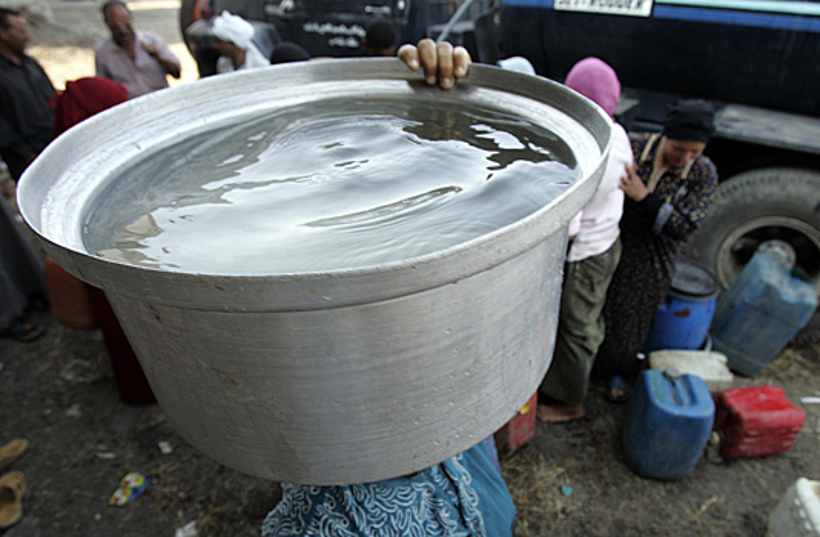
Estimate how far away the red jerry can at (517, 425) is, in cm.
290.6
